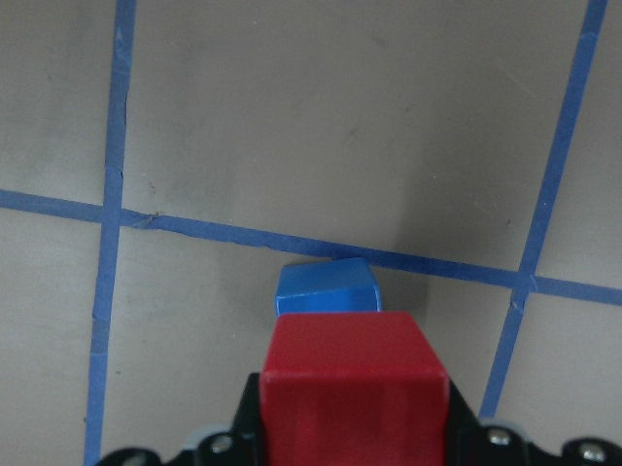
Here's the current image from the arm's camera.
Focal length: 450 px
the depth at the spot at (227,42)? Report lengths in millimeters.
~233 mm
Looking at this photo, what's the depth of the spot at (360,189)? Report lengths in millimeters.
~249 mm
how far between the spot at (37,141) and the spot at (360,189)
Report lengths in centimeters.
~17.6 cm
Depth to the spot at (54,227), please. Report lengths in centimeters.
~25.2 cm
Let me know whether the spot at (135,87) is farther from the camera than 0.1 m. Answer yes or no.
yes
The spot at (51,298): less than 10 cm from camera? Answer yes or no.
no
